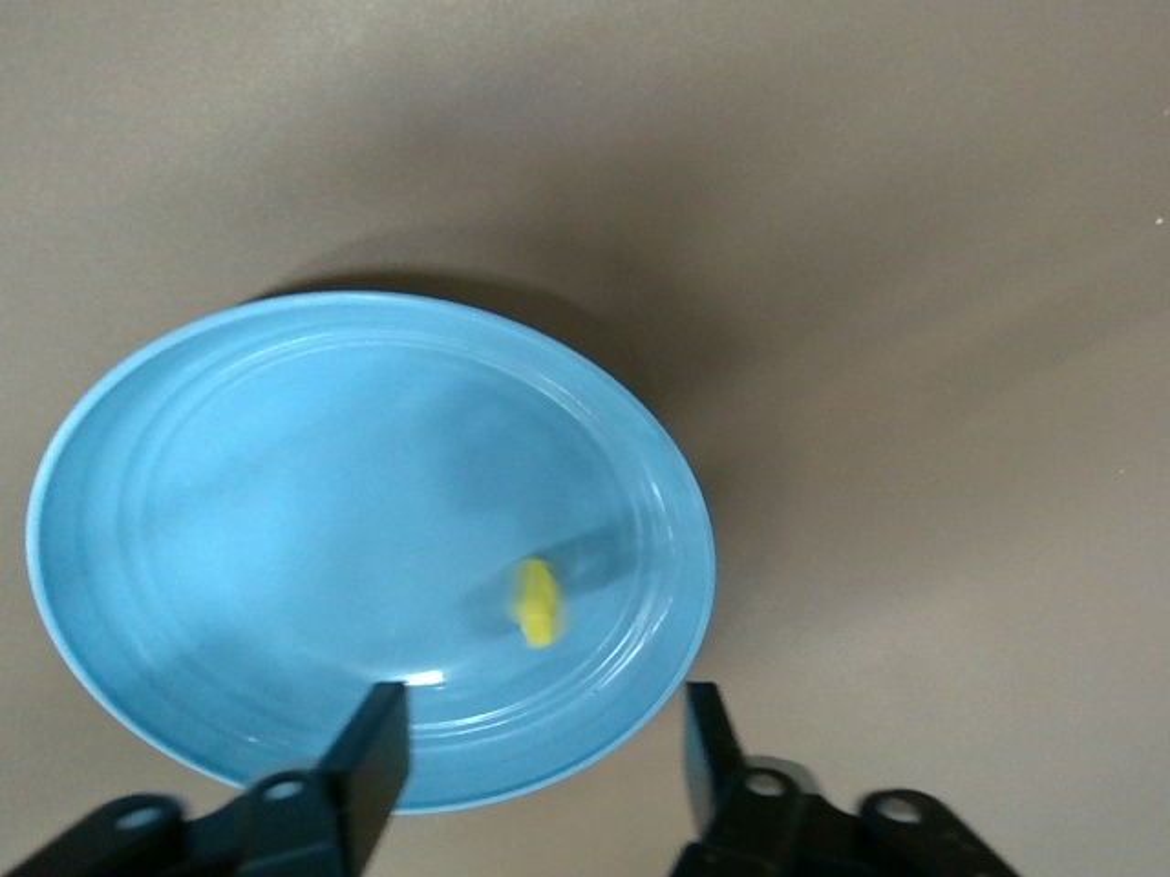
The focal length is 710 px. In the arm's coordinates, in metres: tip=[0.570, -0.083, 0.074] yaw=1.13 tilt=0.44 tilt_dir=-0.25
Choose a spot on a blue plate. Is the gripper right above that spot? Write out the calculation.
Blue plate: at (220, 494)
Where the gripper would land: (536, 522)
Offset right in the image ≈ -0.094 m
Offset up in the image ≈ 0.019 m
Image right, in the arm's axes = (cos(yaw), sin(yaw)) = (cos(1.13), sin(1.13)) = (0.427, 0.904)
Image up, in the arm's axes = (-sin(yaw), cos(yaw)) = (-0.904, 0.427)
Move = offset right × image right + offset up × image up = -0.094 × (0.427, 0.904) + 0.019 × (-0.904, 0.427) = (-0.057, -0.077) m
Target = tip + move = (0.570, -0.083) + (-0.057, -0.077) = (0.513, -0.160) m
Length of the move = √((-0.057)² + (-0.077)²) = 0.096 m
Lined up (within 0.02 m)? 0.096 ≥ 0.02, so no
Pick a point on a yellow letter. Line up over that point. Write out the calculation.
Yellow letter: at (538, 603)
Where the gripper would land: (536, 522)
Offset right in the image ≈ -0.002 m
Offset up in the image ≈ -0.027 m
Image right, in the arm's axes = (cos(yaw), sin(yaw)) = (cos(1.13), sin(1.13)) = (0.427, 0.904)
Image up, in the arm's axes = (-sin(yaw), cos(yaw)) = (-0.904, 0.427)
Move = offset right × image right + offset up × image up = -0.002 × (0.427, 0.904) + (-0.027) × (-0.904, 0.427) = (0.024, -0.013) m
Target = tip + move = (0.570, -0.083) + (0.024, -0.013) = (0.594, -0.096) m
Length of the move = √(0.024² + (-0.013)²) = 0.027 m
Lined up to begin with (within 0.02 m)? 0.027 ≥ 0.02, so no
